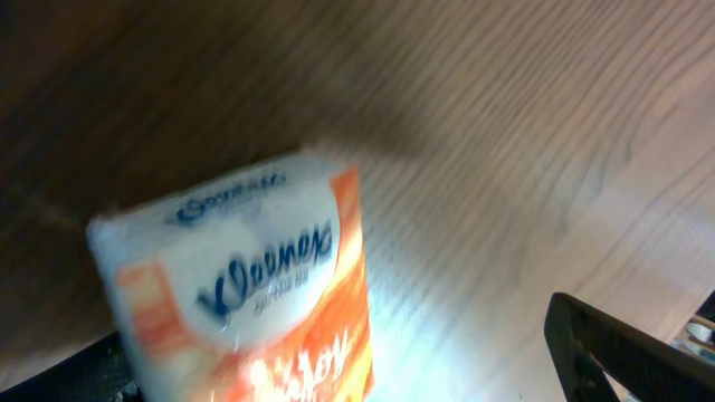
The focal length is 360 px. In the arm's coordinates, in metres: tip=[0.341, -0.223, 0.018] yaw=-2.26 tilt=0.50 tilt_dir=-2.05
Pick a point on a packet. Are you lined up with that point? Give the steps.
Packet: pixel (231, 260)
Where the gripper would land: (312, 280)
Gap right in the image ≈ -0.030 m
Gap up in the image ≈ 0.031 m
Image right, in the arm's axes = (cos(yaw), sin(yaw)) = (cos(-2.26), sin(-2.26)) = (-0.636, -0.772)
Image up, in the arm's axes = (-sin(yaw), cos(yaw)) = (0.772, -0.636)
Move = gap right × image right + gap up × image up = -0.030 × (-0.636, -0.772) + 0.031 × (0.772, -0.636) = (0.043, 0.003) m
Goal = tip + move = (0.341, -0.223) + (0.043, 0.003) = (0.384, -0.220) m
Length of the move = √(0.043² + 0.003²) = 0.043 m
Lined up (within 0.02 m)? 0.043 ≥ 0.02, so no
